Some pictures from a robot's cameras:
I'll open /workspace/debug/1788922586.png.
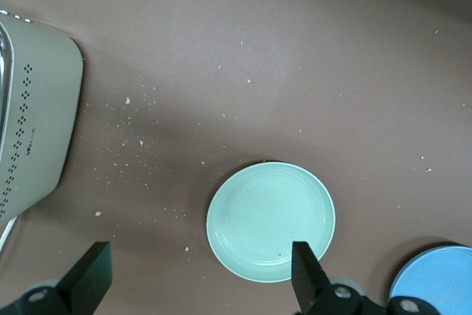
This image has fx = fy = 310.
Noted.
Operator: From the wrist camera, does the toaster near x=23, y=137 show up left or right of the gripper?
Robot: Left
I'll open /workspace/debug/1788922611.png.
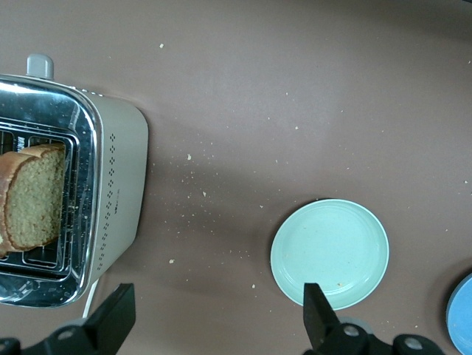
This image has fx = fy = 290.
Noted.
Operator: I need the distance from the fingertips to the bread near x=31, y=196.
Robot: 23.0 cm
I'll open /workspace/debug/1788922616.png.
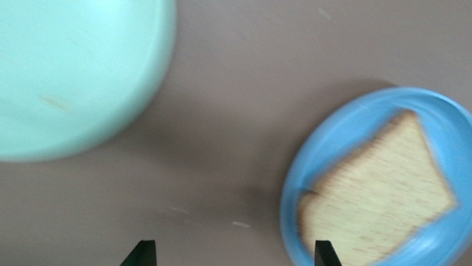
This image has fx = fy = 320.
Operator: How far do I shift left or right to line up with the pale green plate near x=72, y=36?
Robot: 10.6 cm to the left
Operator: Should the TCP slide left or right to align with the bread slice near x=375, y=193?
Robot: Right
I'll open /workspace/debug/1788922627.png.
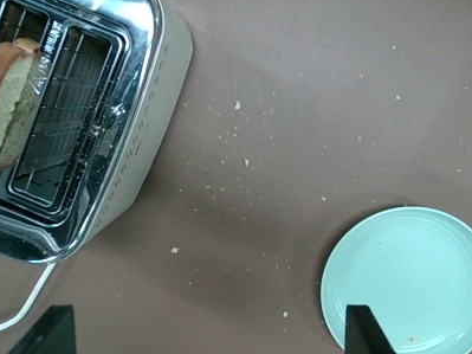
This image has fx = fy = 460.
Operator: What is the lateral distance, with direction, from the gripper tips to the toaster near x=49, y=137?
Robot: 15.2 cm to the left
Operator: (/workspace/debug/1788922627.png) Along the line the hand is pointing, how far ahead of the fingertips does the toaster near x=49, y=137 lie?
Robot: 22.6 cm
